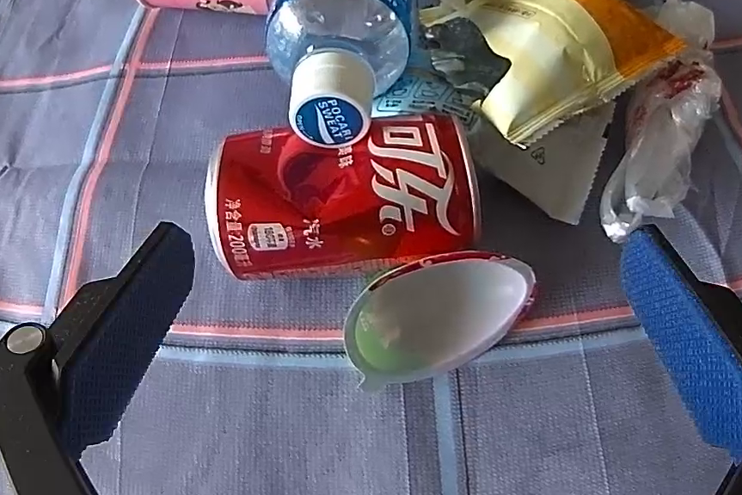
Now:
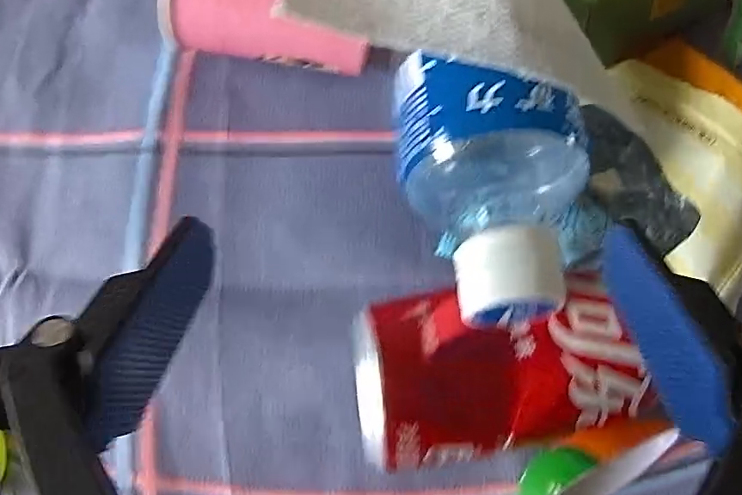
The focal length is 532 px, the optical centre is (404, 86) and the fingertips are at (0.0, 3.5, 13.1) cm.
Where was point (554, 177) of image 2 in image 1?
[365, 26]
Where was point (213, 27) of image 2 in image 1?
out of view
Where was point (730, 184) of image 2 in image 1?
[542, 41]
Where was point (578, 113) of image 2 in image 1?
out of view
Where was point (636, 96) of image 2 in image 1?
[483, 4]
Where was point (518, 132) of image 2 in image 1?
out of view
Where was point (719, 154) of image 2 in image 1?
[535, 22]
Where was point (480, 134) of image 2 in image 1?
out of view
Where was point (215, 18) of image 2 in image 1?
out of view
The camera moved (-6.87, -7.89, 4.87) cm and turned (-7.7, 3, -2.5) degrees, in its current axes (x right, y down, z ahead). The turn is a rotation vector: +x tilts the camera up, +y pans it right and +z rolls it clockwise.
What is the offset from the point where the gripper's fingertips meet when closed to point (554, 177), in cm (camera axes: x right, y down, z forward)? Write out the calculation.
Match in image 1: (365, 26)
Lens distortion: small
Without the rotation = (365, 26) rotated by (7.7, -3, 2.5) degrees = (340, -51)
Disparity in y = -51 − 177 = -228 px
Pixels from centre = -51 − 86 = -137 px
Depth = (focal length × move down − pixels from centre × move ahead) / disparity = (532 × (-7.89) − (-137) × 4.87) / (-228) = (-4197.48 − (-667.19)) / (-228) = -3530.29 / (-228) = 15.5 cm
Right of the camera ≈ 4.6 cm
Down from the camera ≈ 2.8 cm
Offset = (right, down, depth) − fingertips = (4.6, 2.8, 15.5) − (0.0, 3.5, 13.1) = (4.6, -0.7, 2.4) cm
If I closed now, would that point be between the fingertips? no
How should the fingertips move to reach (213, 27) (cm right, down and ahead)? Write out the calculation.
Match in image 1: out of view, so can't triangulate
Depth ≈ 21.3 cm
Right of the camera ≈ -8.0 cm
Down from the camera ≈ -2.5 cm
Offset = (right, down, depth) − fingertips = (-8.0, -2.5, 21.3) − (0.0, 3.5, 13.1) = (-8.0, -6.0, 8.2) cm
If I closed now, would that point be between the fingertips? no
